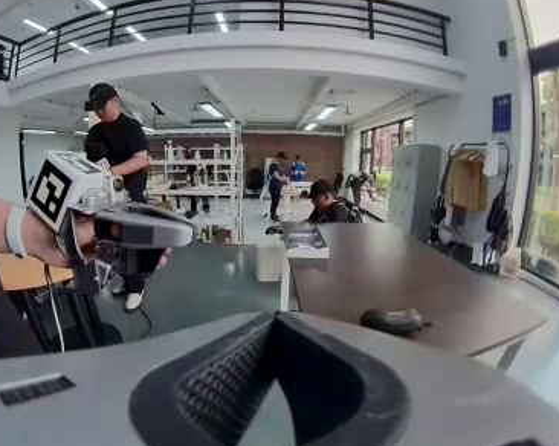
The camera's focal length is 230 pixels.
The depth at the table at <440, 286> is 0.76 m.
The z-distance from the camera to the spot at pixel <475, 159> is 2.31 m.
Of the spot at pixel <408, 286> and the case at <399, 321>, the camera is farther from the spot at pixel <408, 286>.
The nearer to the camera, of the spot at pixel <432, 329> and the spot at pixel <138, 55>, is the spot at pixel <432, 329>.
The range from the camera to the spot at pixel <274, 16> is 2.47 m.
In camera coordinates, the spot at pixel <194, 6> has a depth of 2.36 m.
